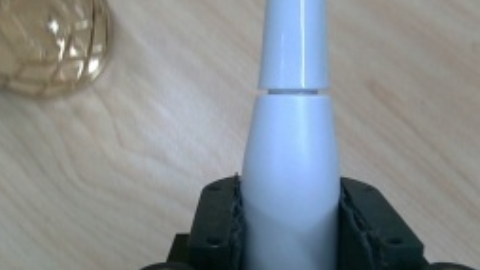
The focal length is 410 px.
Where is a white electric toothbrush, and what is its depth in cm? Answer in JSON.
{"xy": [290, 168], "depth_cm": 8.7}
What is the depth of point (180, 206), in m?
0.19
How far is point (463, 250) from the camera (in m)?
0.20
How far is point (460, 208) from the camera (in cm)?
20.0
